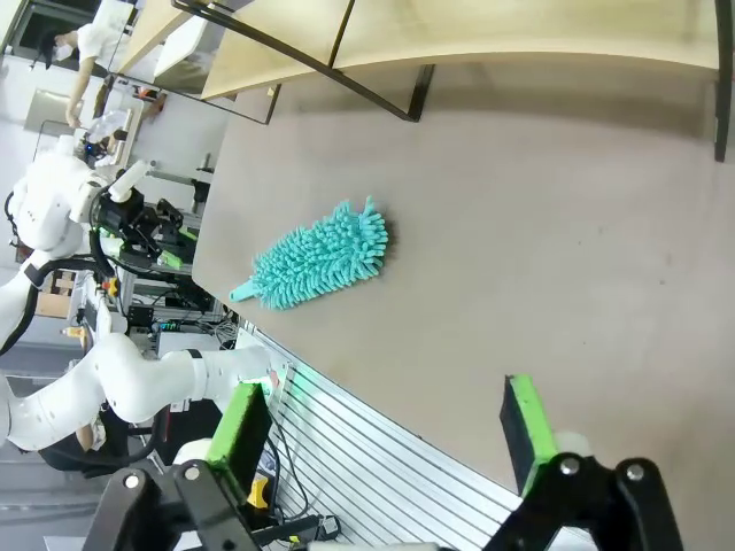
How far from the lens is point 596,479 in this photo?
0.289 feet

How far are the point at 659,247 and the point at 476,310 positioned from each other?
21.8 cm

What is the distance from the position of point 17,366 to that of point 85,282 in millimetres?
2639

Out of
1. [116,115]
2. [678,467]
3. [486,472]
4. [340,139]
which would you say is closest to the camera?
[678,467]

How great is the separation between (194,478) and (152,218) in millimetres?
645

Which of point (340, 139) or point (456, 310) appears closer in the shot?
point (456, 310)

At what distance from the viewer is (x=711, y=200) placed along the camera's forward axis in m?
0.292

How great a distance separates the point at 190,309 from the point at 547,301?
2312 millimetres

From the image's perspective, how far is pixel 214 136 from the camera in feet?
10.254

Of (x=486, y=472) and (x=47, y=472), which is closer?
(x=486, y=472)

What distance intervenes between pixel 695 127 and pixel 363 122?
1.556ft

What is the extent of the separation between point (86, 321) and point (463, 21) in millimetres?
3002

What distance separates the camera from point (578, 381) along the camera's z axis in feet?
1.230

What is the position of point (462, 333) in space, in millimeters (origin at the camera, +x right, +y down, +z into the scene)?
(110, 59, 475)

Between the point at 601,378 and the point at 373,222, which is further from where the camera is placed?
the point at 373,222

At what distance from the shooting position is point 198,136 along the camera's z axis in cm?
336.8

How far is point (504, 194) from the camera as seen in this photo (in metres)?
0.452

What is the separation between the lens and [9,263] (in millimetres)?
3695

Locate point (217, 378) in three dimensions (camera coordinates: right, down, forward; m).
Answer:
(-0.331, 0.209, 0.853)

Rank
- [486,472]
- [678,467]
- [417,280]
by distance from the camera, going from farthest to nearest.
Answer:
[417,280], [486,472], [678,467]

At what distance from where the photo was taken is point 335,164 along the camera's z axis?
25.87 inches

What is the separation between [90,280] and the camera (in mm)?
2459

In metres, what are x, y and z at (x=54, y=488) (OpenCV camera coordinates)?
(-2.234, 1.461, 2.063)
